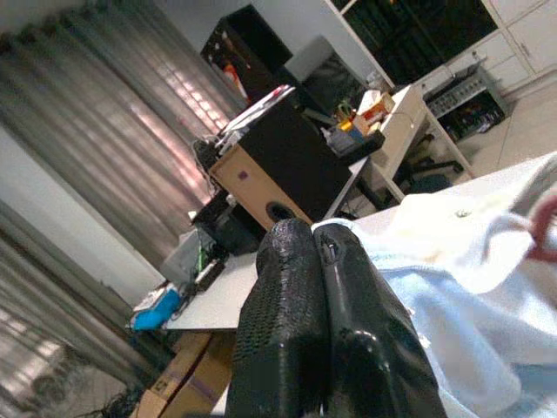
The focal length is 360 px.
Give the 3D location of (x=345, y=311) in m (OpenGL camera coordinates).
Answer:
(0.012, -0.018, -0.062)

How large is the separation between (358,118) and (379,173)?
9.53 inches

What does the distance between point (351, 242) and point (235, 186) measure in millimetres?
1013

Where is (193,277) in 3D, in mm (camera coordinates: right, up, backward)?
(-350, -269, -1435)

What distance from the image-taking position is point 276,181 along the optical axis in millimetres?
967

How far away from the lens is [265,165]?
0.962 m

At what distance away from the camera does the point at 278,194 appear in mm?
991

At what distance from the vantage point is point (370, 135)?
1.124 meters

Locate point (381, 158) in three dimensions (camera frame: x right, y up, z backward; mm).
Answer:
(340, 175, -1174)

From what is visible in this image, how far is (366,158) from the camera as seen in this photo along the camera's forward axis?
1.138 meters

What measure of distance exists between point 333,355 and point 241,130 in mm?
976

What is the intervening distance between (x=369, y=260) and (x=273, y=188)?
0.915m

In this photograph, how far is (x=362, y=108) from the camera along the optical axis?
1.389 m

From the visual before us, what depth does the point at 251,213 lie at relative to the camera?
3.693 feet

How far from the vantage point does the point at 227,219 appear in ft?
3.967

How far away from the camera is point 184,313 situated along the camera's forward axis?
51.36 inches
